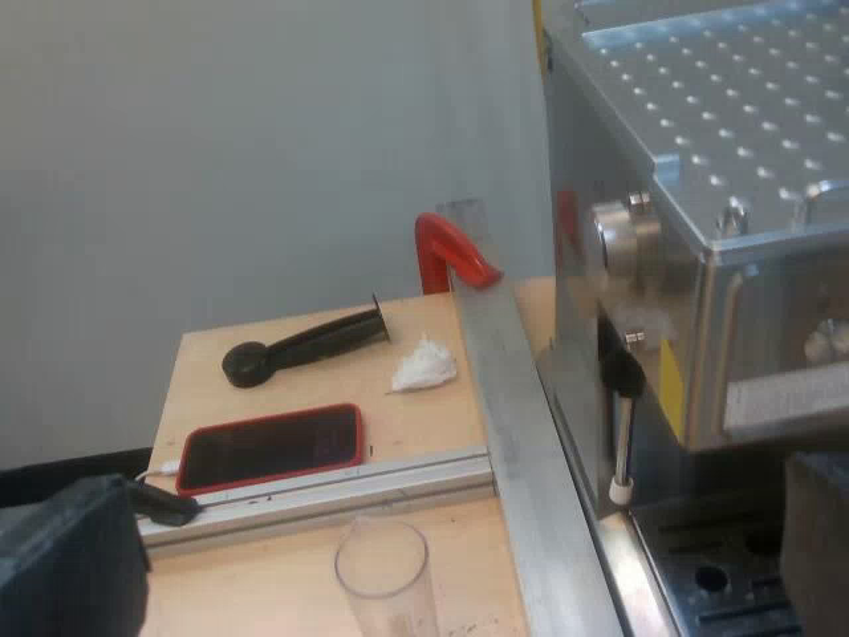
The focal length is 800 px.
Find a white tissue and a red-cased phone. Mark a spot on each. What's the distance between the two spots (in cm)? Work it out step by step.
White tissue: at (425, 365), depth ~ 70.8 cm
Red-cased phone: at (272, 449), depth ~ 66.0 cm
Offset in the image plane ~ 14.1 cm
Depth offset = 70.8 - 66.0 = 4.8 cm
Distance = sqrt(offset in the image plane**2 + depth offset**2) = sqrt(14.1**2 + 4.8**2) = 14.9 cm
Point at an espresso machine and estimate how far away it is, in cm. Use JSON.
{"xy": [717, 199], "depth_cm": 28.6}
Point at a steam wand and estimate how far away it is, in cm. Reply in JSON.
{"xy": [624, 433], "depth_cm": 46.0}
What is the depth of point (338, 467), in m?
0.633
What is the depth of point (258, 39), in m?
1.000
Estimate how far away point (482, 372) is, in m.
0.652
